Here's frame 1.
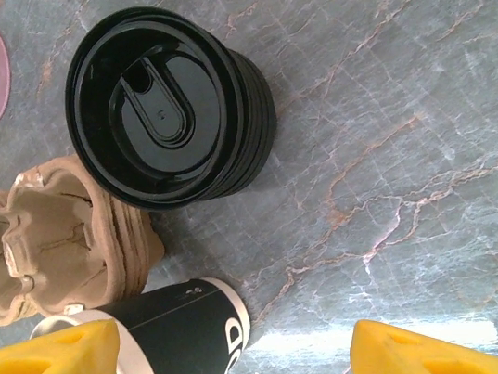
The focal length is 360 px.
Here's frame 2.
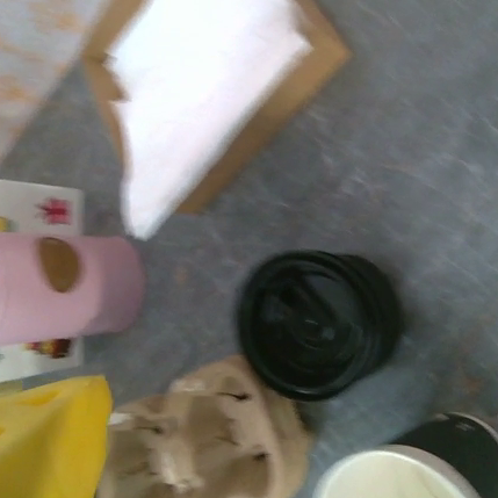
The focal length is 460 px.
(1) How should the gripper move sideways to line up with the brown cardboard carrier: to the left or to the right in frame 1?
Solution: left
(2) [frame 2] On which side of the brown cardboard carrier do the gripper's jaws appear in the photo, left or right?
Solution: left
